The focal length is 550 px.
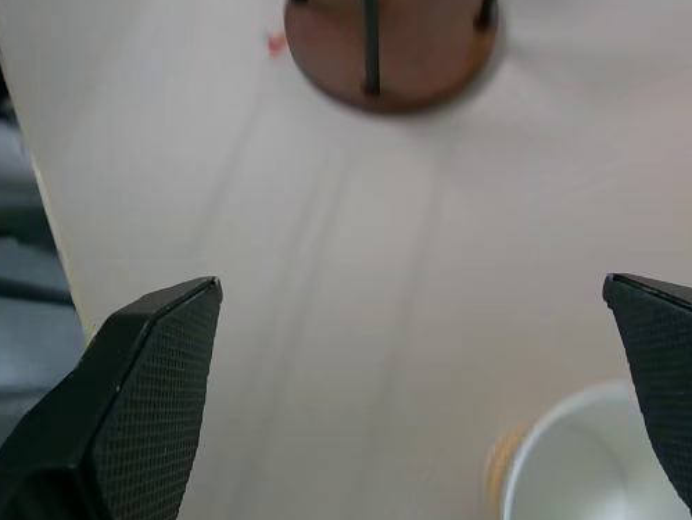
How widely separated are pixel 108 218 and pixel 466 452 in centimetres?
18.7

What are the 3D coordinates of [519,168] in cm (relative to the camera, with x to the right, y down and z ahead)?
(7.9, -4.2, 24.7)

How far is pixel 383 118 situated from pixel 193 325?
0.187 m

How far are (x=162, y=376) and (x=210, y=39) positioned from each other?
0.236 metres

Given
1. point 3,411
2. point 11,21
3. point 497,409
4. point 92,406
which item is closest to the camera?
point 92,406

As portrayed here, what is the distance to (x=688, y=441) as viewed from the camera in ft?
0.254

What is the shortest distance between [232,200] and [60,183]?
0.083 meters

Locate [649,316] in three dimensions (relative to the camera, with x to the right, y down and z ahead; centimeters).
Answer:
(4.9, 0.9, 8.8)

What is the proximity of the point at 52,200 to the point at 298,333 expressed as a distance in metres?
0.133

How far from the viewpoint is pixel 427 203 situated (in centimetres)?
24.5

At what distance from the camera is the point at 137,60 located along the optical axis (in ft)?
0.887

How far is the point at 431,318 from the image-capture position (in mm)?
234

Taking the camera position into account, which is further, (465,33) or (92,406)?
(465,33)

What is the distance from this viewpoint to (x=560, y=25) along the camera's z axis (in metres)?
0.261

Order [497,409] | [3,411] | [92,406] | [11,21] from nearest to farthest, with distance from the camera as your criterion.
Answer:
[92,406] < [497,409] < [11,21] < [3,411]

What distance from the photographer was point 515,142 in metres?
0.250

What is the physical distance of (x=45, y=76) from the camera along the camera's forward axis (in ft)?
0.887

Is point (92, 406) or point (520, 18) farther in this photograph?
point (520, 18)

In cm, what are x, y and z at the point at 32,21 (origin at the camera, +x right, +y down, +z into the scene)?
(-16.2, -12.4, 27.9)

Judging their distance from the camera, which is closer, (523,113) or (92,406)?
(92,406)

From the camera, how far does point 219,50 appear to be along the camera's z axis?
0.884 feet

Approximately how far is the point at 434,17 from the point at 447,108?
0.047 metres

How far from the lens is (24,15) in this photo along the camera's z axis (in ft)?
0.917
